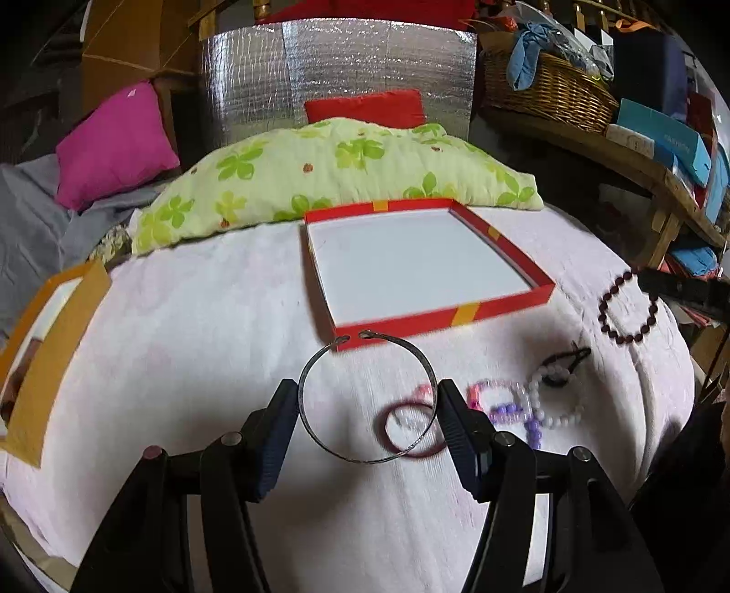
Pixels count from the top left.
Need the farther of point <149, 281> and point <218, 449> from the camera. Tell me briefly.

Of the two, point <149, 281> and point <218, 449>, the farther is point <149, 281>.

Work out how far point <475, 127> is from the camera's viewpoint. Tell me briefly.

The z-distance from the camera to point <475, 127> is 34.6 inches.

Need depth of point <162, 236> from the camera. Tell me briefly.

Relative to the camera, point <162, 236> sits at a depth of 15.7 inches.

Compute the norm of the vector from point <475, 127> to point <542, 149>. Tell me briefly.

A straight line from point <475, 127> to point <542, 149> would be 13.1 inches long.

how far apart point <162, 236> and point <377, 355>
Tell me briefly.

The straight-line distance between point <162, 236> and point <377, 355> is 17.5 inches.

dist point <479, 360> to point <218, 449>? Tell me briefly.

The distance separating point <479, 360> and point <218, 449> is roughly 8.8 inches.

